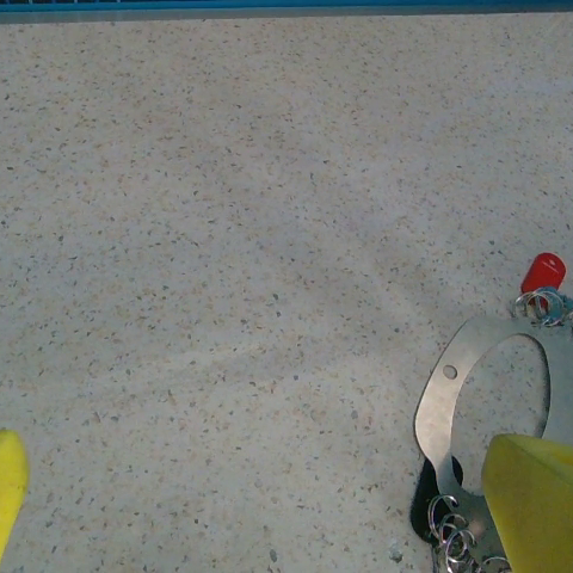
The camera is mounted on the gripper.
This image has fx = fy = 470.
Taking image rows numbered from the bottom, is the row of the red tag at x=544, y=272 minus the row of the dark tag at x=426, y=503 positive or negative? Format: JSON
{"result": "positive"}
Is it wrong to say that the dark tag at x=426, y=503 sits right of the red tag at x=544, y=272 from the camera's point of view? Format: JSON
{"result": "yes"}
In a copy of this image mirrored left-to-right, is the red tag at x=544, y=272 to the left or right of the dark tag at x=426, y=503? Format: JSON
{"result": "left"}
